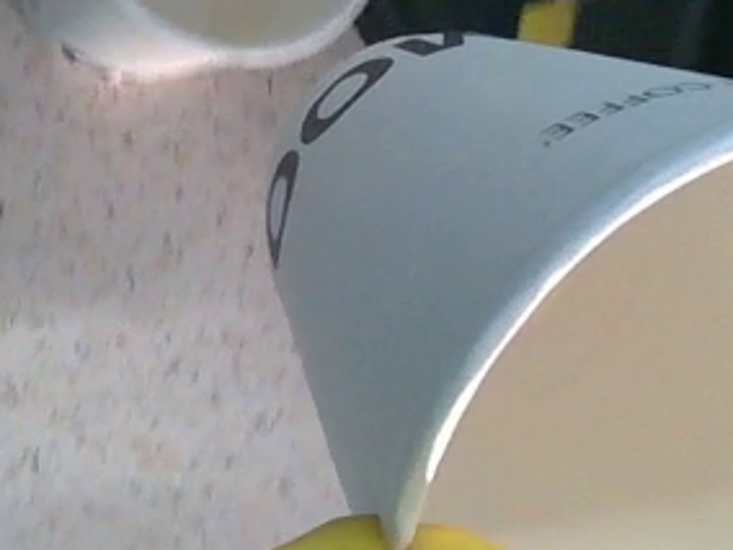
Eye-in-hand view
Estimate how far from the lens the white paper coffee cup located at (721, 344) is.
15.5 cm

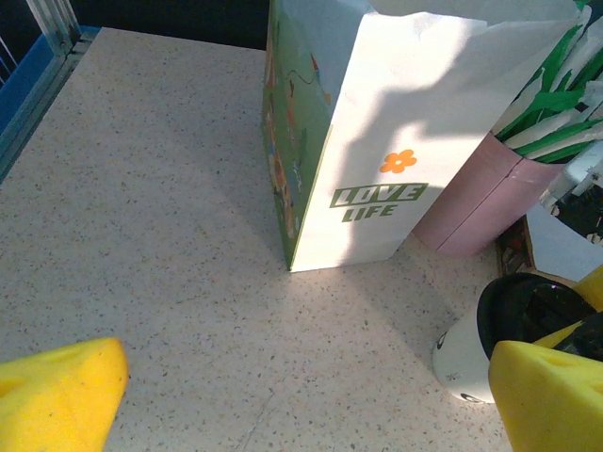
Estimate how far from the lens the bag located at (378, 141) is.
22.1 cm

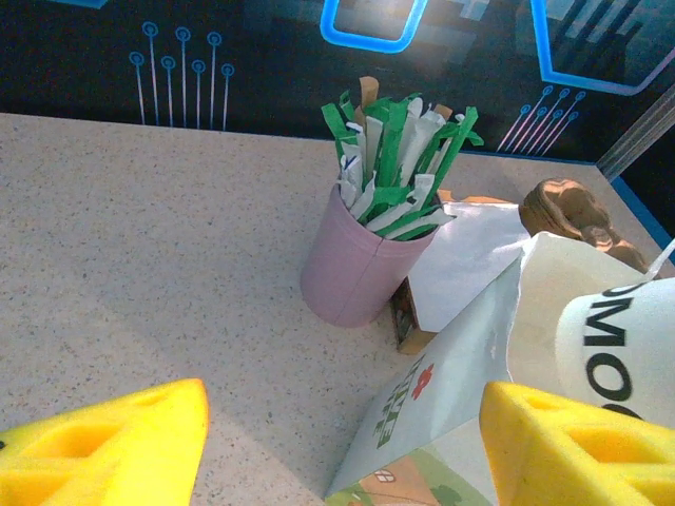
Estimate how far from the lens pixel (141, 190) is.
49.4 cm

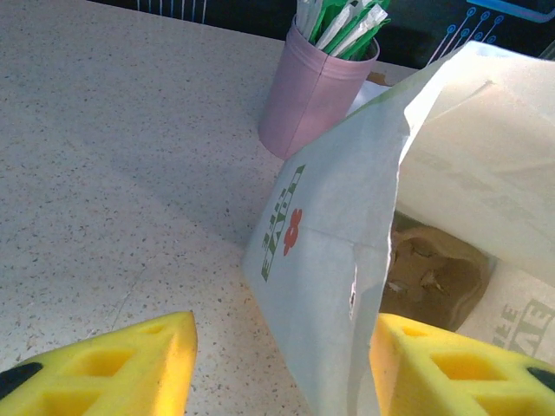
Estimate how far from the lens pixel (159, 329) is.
7.9 cm

